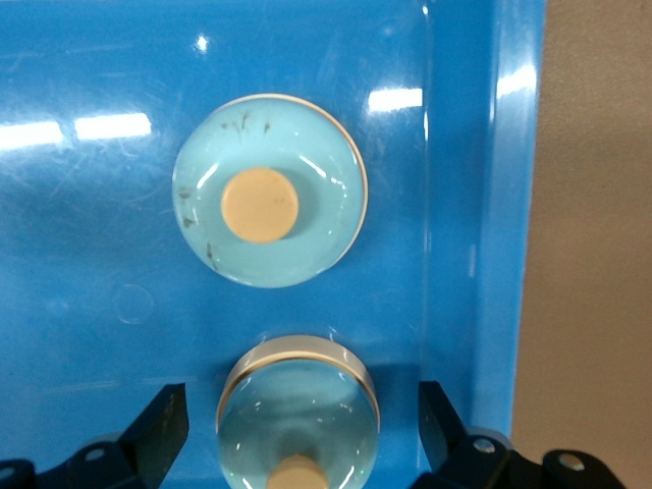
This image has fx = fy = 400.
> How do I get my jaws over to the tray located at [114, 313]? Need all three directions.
Left: 72 mm, up: 35 mm and back: 7 mm
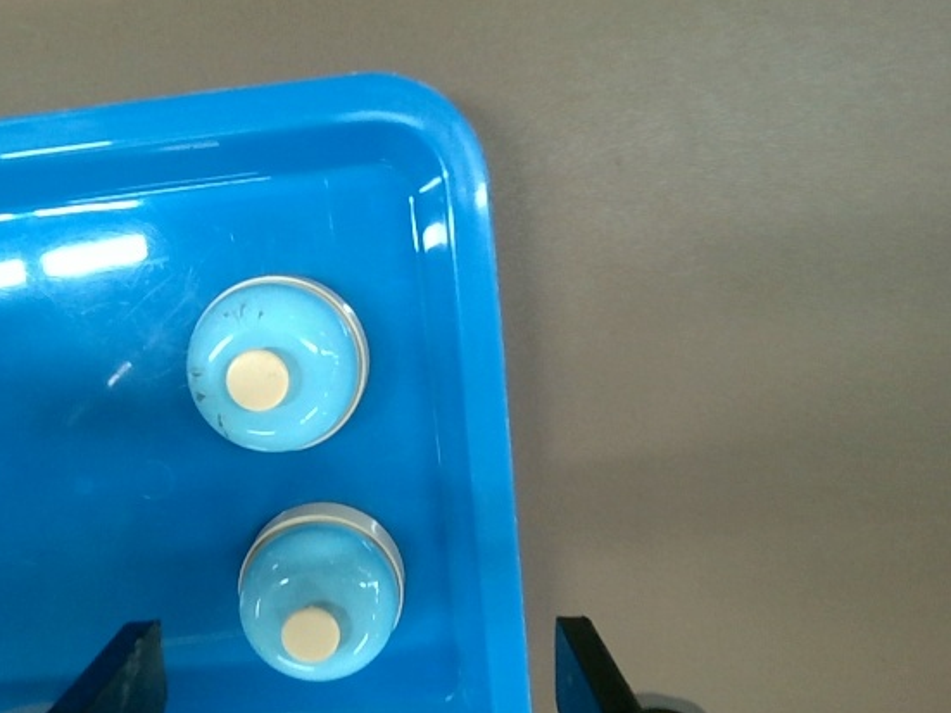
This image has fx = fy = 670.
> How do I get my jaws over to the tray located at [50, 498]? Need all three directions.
Left: 129 mm, up: 4 mm and forward: 104 mm
